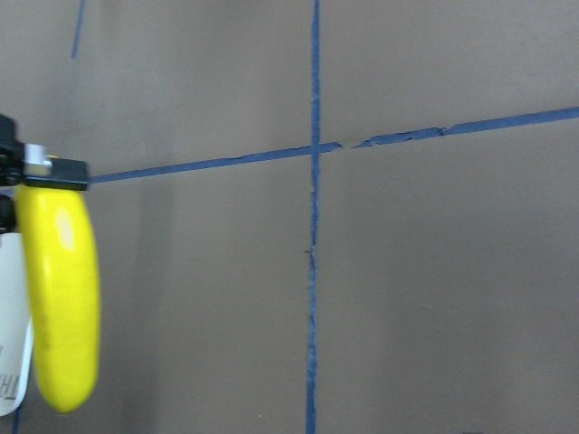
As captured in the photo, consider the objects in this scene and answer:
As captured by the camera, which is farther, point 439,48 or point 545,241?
point 439,48

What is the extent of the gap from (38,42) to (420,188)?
2.202 feet

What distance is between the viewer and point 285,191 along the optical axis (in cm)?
45.3

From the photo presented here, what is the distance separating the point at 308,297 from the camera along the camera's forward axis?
0.42 m

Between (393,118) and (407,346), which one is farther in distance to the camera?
(393,118)

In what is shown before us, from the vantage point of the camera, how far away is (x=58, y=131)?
2.044 feet

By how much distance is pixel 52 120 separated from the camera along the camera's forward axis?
0.63m

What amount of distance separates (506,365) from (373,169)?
208 mm

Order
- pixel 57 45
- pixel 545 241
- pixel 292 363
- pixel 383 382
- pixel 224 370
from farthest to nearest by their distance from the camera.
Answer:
pixel 57 45 → pixel 224 370 → pixel 292 363 → pixel 383 382 → pixel 545 241

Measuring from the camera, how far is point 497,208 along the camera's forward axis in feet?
1.20

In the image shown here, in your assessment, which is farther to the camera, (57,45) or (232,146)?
(57,45)

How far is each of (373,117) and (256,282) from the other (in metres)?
0.21

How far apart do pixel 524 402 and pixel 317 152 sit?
0.29 meters

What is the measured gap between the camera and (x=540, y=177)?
0.36 meters

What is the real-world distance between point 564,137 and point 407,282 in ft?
0.60

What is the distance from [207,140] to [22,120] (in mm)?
367

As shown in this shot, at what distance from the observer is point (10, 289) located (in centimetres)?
58.8

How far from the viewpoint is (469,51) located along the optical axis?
0.41 metres

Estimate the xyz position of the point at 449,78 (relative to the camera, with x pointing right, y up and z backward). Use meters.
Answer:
(0.155, 0.134, -0.408)

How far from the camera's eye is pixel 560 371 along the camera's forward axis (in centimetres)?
32.5

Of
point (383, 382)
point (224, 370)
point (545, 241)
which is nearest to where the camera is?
point (545, 241)

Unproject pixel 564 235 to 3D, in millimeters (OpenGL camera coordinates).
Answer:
(225, -16, -343)

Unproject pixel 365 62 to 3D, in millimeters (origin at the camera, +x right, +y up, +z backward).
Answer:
(80, 163, -447)
